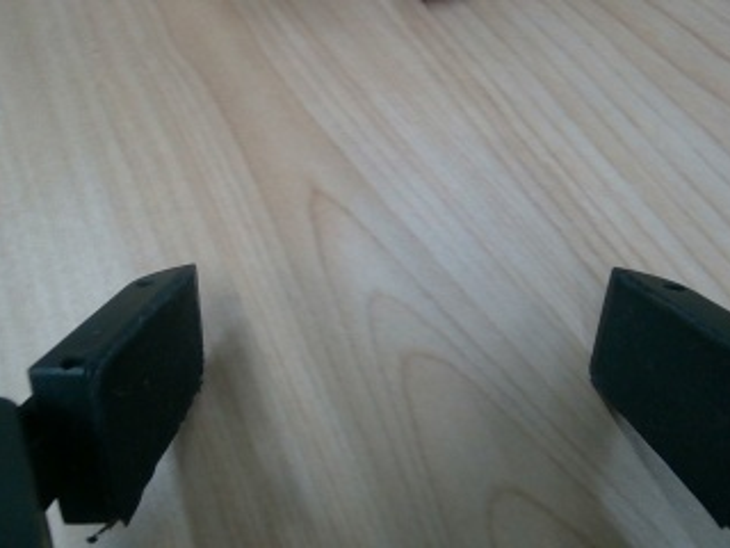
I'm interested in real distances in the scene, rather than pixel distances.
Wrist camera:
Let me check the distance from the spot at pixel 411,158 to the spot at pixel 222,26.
7.7 centimeters.
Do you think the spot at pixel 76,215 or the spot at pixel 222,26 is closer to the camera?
The spot at pixel 76,215.
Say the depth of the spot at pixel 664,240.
12.0 centimeters.
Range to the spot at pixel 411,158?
13.0 centimeters.
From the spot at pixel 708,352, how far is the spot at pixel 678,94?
10.5 centimeters.
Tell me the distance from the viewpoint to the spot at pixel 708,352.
6.7 centimeters.
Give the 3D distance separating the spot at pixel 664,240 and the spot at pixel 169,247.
11.8 centimeters.
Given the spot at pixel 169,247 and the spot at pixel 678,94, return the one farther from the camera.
The spot at pixel 678,94.
